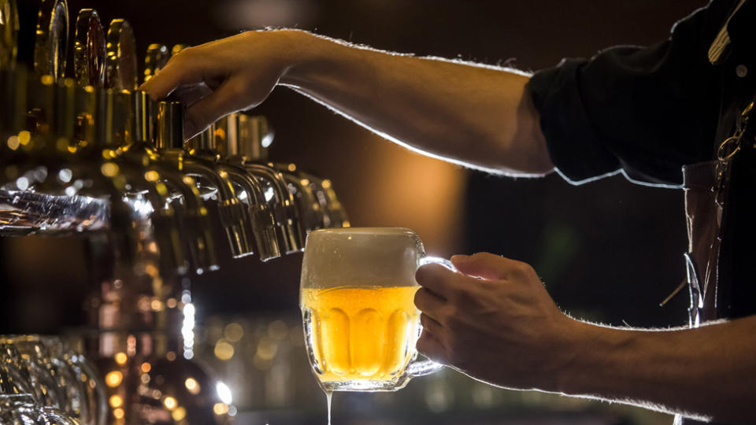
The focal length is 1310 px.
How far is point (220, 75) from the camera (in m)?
1.12
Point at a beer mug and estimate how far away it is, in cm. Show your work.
Location: (364, 308)
Edges: (361, 227), (365, 389)
Size in pixels = √((365 − 361)² + (389 − 227)²) = 162 px
Physical size ≈ 14.0 cm
Distance from the camera = focal length × physical size ÷ size in pixels = 1310 × 14.0 ÷ 162 = 113.2 cm
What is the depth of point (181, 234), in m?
0.89
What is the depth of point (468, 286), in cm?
108.7
